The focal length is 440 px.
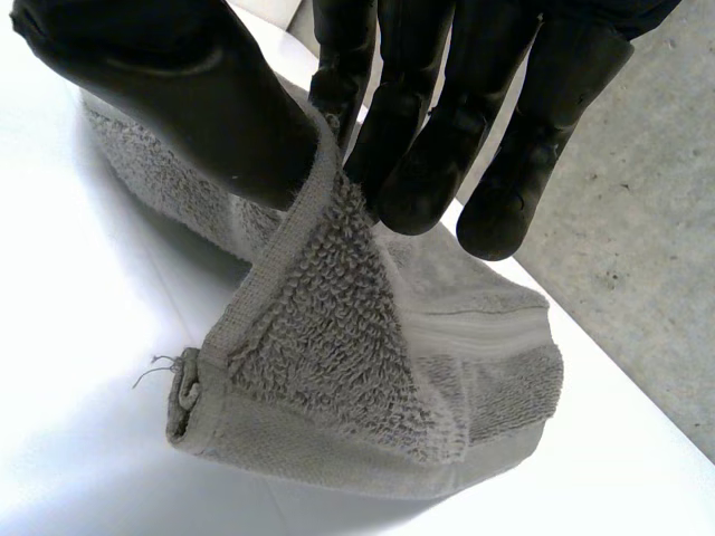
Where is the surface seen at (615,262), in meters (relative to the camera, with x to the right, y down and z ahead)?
(0.340, -0.002, 0.568)

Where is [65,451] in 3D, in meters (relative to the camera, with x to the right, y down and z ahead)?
(-0.103, 0.067, 0.156)

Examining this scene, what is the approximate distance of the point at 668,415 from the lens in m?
0.536

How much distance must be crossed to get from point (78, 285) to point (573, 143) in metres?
0.603

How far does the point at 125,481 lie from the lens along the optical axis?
0.160m

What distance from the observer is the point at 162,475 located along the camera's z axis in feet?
0.552

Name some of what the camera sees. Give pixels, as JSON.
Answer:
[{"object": "towel", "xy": [336, 370]}]

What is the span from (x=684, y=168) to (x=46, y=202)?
632 mm

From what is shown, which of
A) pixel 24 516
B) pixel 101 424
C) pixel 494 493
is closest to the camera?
pixel 24 516

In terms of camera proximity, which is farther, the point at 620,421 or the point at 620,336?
the point at 620,336

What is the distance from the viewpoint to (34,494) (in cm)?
14.4

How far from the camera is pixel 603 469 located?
0.370m

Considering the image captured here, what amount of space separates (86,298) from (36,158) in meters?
0.105

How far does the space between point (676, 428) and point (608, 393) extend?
0.123m

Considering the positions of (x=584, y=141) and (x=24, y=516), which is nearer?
(x=24, y=516)

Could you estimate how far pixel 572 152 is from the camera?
595mm

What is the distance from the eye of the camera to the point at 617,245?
0.566m

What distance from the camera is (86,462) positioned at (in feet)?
0.515
